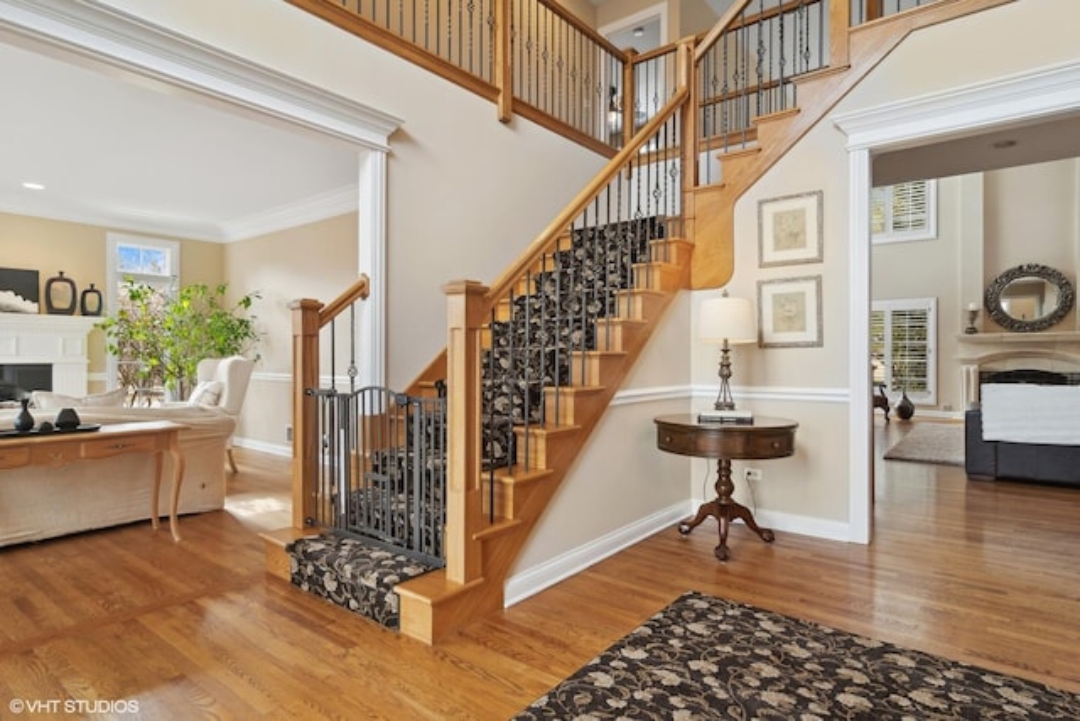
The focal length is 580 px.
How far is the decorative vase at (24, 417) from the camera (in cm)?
315.2
